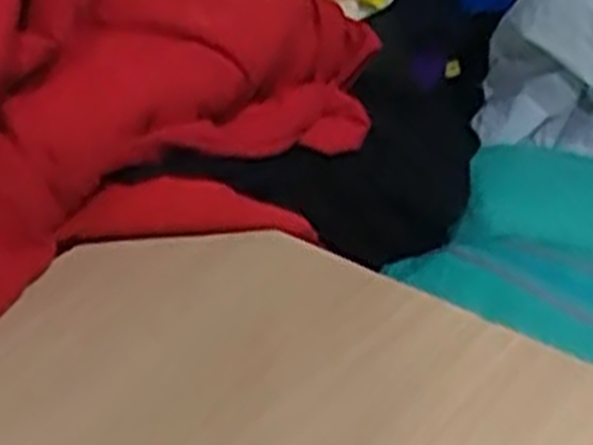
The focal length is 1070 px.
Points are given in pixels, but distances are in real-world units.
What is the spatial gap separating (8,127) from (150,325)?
184 millimetres

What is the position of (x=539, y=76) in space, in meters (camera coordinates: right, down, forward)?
(0.318, -0.191, 1.404)

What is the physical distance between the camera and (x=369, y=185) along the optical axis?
105.3 centimetres

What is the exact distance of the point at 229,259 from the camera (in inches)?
33.19

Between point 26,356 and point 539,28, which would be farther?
point 539,28

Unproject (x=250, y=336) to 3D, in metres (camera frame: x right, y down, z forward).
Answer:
(-0.034, 0.082, 0.773)

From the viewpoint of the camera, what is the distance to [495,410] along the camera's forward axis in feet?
2.266

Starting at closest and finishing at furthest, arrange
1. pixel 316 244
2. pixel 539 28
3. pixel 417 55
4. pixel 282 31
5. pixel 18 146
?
pixel 18 146
pixel 316 244
pixel 282 31
pixel 417 55
pixel 539 28

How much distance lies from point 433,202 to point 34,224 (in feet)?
1.528

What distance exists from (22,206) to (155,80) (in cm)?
17.3

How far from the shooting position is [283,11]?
1.077m

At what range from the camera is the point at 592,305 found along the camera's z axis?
98.3 cm

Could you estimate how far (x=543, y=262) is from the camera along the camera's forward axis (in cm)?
102.1

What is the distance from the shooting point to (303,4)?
3.542 ft

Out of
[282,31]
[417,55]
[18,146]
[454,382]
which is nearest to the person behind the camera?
[454,382]

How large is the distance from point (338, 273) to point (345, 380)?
0.380ft

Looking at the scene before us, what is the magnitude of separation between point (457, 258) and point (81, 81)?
38.7cm

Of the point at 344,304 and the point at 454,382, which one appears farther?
the point at 344,304

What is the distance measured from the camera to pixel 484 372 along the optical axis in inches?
28.08

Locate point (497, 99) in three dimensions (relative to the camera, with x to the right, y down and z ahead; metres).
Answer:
(0.282, -0.173, 1.506)

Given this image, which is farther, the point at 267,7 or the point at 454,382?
the point at 267,7

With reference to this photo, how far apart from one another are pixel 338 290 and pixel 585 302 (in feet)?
0.963

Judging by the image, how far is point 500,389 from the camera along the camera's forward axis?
70.2 cm
